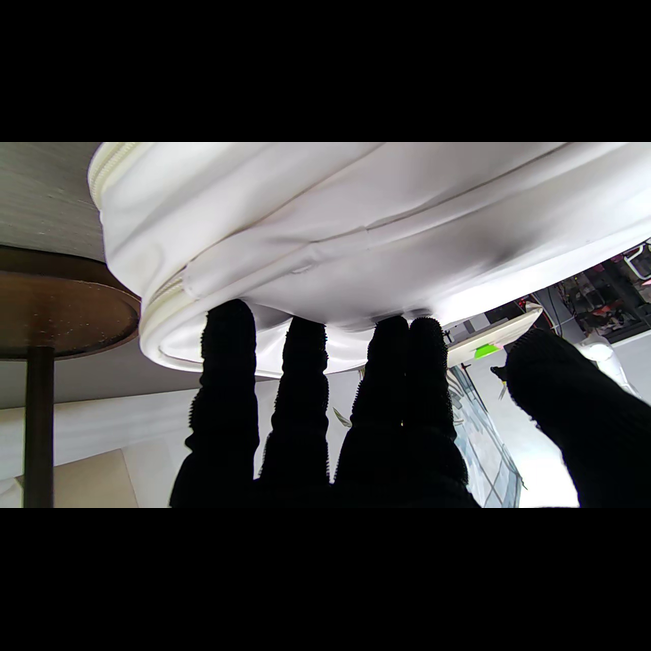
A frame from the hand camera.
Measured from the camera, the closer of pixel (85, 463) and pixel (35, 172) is pixel (35, 172).
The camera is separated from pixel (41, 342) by 0.195 m.
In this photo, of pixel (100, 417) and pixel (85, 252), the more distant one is pixel (100, 417).
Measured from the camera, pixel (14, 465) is 0.293 m away.
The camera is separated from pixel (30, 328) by 0.177 m.
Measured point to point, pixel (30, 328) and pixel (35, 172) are 0.122 m apart.
